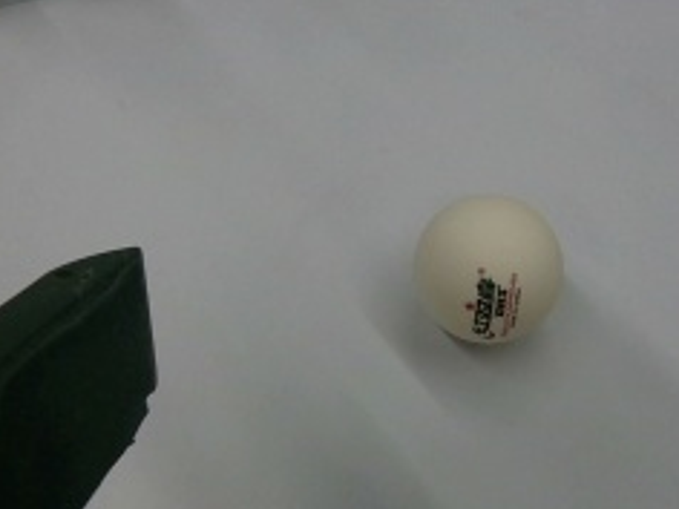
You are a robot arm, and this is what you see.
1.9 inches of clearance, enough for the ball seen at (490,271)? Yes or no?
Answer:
Yes
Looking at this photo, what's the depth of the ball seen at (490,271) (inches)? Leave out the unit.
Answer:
5.9
